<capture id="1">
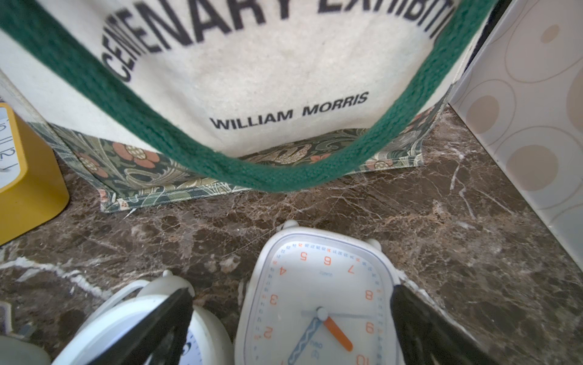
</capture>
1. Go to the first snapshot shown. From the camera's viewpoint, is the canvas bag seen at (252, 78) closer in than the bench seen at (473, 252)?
Yes.
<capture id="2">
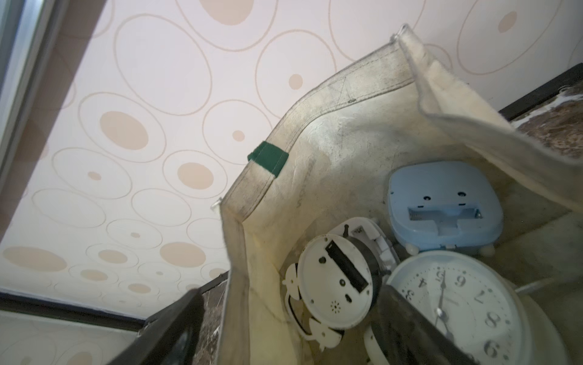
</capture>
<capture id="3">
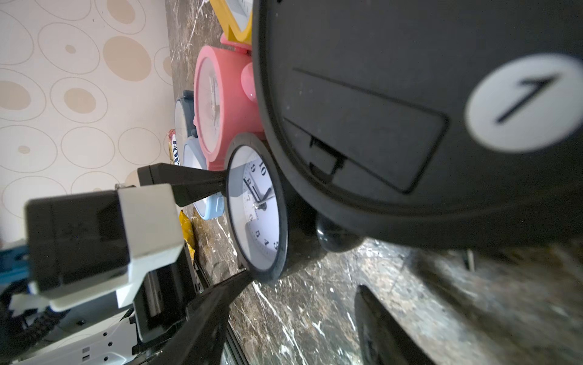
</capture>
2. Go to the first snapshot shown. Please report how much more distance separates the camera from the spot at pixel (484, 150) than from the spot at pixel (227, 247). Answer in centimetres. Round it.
8
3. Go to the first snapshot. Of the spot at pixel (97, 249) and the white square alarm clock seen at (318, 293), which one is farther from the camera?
spot at pixel (97, 249)
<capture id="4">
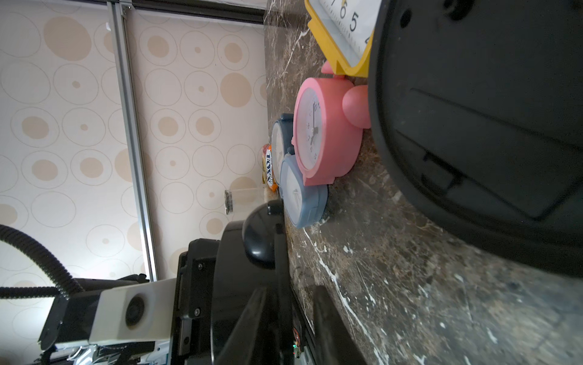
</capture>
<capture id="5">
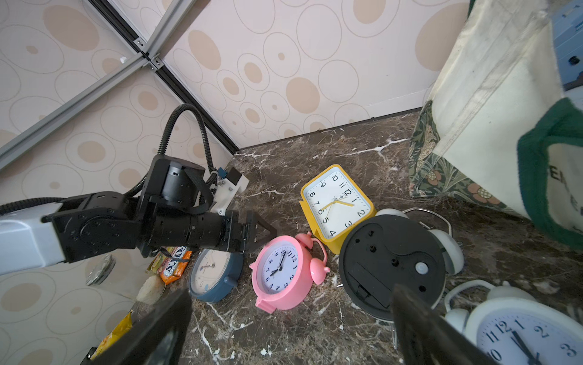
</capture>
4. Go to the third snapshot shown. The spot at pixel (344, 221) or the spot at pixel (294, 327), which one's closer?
spot at pixel (344, 221)
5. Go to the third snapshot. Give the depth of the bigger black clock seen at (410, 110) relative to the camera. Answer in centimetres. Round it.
5
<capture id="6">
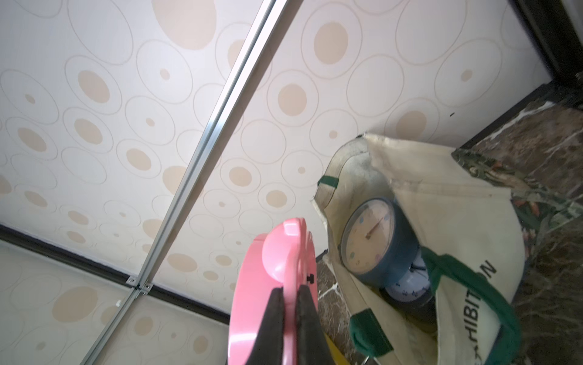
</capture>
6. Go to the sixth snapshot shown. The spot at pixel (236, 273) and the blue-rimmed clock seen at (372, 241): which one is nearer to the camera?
blue-rimmed clock seen at (372, 241)
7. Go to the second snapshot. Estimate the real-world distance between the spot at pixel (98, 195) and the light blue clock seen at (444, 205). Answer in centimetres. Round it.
51
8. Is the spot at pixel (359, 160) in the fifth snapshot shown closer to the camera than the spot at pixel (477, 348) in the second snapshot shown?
No.
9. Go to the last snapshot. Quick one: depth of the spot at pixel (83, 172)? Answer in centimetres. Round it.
54
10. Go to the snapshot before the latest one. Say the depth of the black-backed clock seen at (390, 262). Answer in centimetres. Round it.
24
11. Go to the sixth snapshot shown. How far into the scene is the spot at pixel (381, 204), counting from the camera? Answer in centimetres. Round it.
32
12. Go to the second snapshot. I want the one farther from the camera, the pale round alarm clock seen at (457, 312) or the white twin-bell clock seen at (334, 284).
white twin-bell clock
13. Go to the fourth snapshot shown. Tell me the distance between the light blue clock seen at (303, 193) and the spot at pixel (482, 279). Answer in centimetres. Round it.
18
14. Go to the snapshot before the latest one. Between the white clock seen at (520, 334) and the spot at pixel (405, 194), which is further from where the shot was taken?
spot at pixel (405, 194)
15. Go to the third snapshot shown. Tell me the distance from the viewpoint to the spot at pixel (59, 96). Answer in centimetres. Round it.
50
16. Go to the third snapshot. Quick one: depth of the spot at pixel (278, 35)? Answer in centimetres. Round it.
8
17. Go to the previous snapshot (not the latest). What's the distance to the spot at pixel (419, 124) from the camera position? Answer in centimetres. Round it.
35
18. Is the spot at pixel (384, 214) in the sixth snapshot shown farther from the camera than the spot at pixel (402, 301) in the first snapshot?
Yes.
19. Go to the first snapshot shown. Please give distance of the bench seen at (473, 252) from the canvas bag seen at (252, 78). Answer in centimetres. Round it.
23
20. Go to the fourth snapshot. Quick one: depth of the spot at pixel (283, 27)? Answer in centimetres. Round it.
43
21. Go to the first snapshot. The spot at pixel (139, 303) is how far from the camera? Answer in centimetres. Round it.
12
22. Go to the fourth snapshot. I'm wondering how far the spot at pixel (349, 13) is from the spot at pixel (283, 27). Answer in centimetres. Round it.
33
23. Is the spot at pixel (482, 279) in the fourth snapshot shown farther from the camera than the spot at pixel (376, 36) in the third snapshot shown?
Yes.
